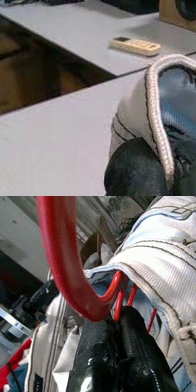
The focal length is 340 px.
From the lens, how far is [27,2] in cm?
118.3

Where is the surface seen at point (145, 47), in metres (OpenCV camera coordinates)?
(0.106, -0.112, 0.758)

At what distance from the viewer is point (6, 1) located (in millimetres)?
1190

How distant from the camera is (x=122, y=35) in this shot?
86.7 cm

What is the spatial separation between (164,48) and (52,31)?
307 mm

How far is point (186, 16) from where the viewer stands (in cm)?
89.7

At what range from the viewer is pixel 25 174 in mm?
405

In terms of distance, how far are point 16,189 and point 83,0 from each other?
0.908 metres

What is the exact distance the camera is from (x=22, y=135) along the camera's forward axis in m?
0.485

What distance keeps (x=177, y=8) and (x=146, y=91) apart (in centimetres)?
89.4

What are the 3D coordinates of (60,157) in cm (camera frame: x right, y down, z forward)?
(-4.8, 7.6, 42.6)

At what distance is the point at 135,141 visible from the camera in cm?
8.3

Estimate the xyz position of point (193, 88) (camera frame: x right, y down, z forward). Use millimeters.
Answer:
(26, -3, 89)

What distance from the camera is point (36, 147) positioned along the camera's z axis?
45.4cm

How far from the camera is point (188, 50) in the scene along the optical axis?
778 mm
